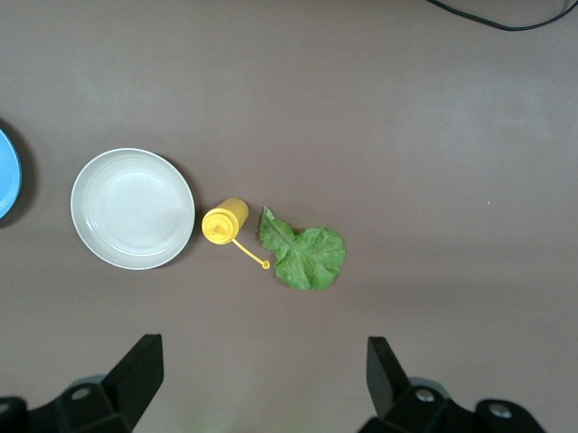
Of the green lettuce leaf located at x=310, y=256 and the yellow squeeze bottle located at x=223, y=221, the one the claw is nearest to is the yellow squeeze bottle.
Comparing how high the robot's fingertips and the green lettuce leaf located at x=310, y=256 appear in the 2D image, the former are lower.
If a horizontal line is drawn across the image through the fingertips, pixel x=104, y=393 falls below it.
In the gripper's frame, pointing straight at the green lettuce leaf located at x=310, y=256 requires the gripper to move down.
